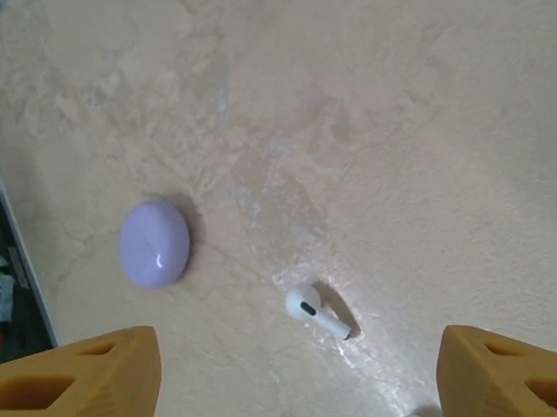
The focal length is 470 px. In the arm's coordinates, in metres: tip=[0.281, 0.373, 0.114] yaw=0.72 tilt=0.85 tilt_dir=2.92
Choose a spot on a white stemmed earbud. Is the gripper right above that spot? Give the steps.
White stemmed earbud: pixel (317, 308)
Spot straight below the gripper: (453, 311)
Error right in the image ≈ -0.054 m
Error up in the image ≈ -0.001 m
Image right, in the arm's axes = (cos(yaw), sin(yaw)) = (cos(0.72), sin(0.72)) = (0.752, 0.659)
Image up, in the arm's axes = (-sin(yaw), cos(yaw)) = (-0.659, 0.752)
Move = error right · image right + error up · image up = -0.054 · (0.752, 0.659) + (-0.001) · (-0.659, 0.752) = (-0.040, -0.036) m
New position = tip + move = (0.281, 0.373) + (-0.040, -0.036) = (0.241, 0.337) m
Length of the move = √((-0.040)² + (-0.036)²) = 0.054 m
Lined up (within 0.02 m)? 0.054 ≥ 0.02, so no
